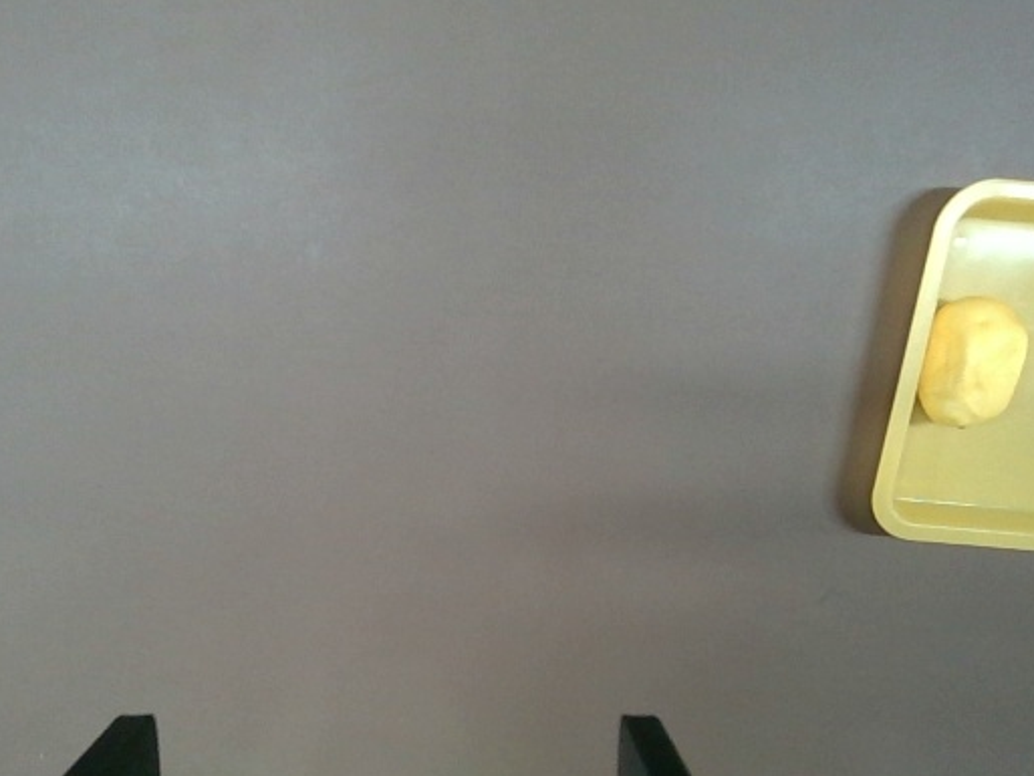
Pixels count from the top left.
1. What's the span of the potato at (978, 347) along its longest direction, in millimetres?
90 mm
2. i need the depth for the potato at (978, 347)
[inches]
21.3 in
